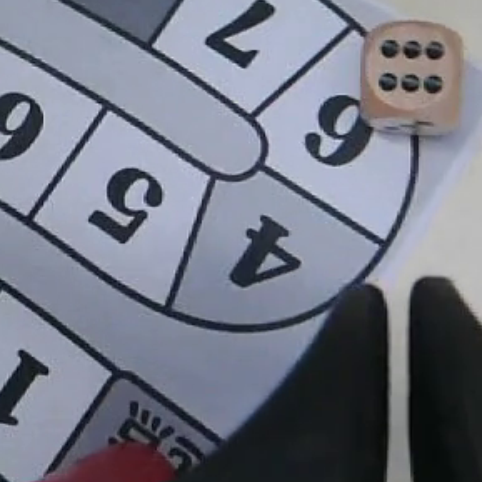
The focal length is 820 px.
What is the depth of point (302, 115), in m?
0.266
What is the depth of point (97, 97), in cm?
27.4
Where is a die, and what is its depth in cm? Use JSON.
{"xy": [411, 57], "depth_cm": 23.6}
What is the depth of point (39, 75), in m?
0.277
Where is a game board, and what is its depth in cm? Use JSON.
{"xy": [115, 184], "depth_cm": 26.8}
